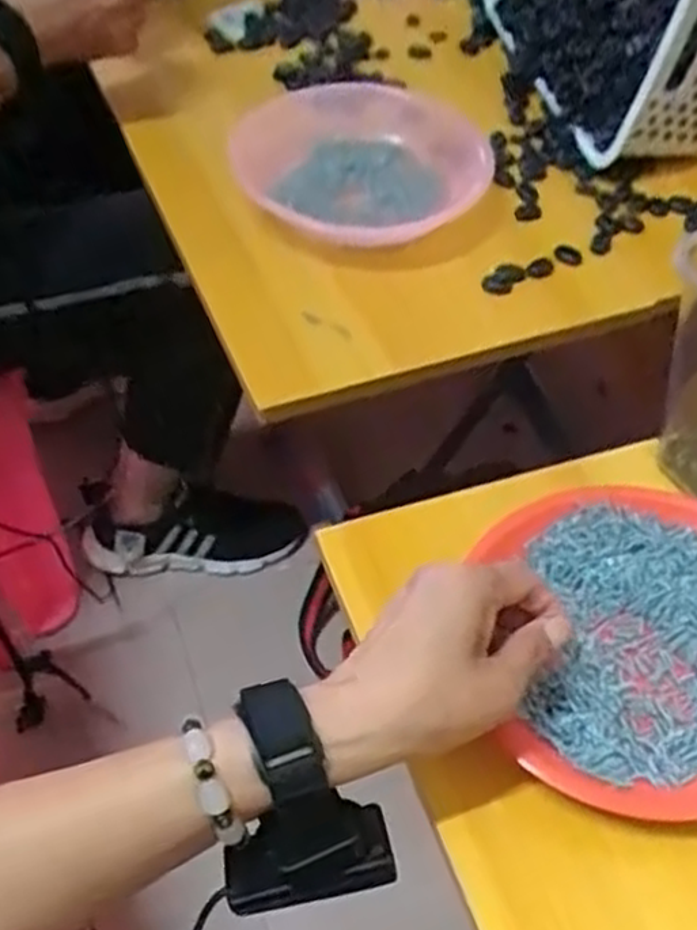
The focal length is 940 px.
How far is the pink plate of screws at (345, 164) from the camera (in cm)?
73.8
